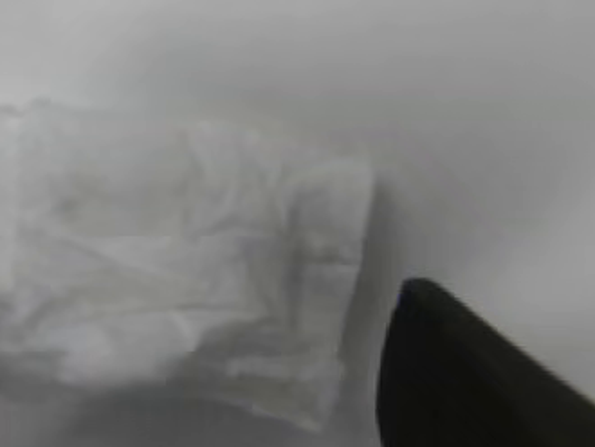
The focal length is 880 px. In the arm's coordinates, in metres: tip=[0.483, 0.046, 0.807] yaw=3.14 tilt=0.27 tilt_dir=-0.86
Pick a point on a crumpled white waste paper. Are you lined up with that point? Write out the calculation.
Crumpled white waste paper: pixel (141, 251)
Going straight down, the gripper lands at: (168, 340)
Gap right in the picture: about -0.005 m
Gap up in the picture: about 0.012 m
Picture right, in the arm's axes = (cos(yaw), sin(yaw)) = (cos(3.14), sin(3.14)) = (-1.000, 0.002)
Picture up, in the arm's axes = (-sin(yaw), cos(yaw)) = (-0.002, -1.000)
Move = gap right * picture right + gap up * picture up = -0.005 * (-1.000, 0.002) + 0.012 * (-0.002, -1.000) = (0.005, -0.012) m
Target = tip + move = (0.483, 0.046) + (0.005, -0.012) = (0.488, 0.034) m
Length of the move = sqrt(0.005^2 + (-0.012)^2) = 0.013 m
Lined up (within 0.02 m)? 0.013 < 0.02, so yes
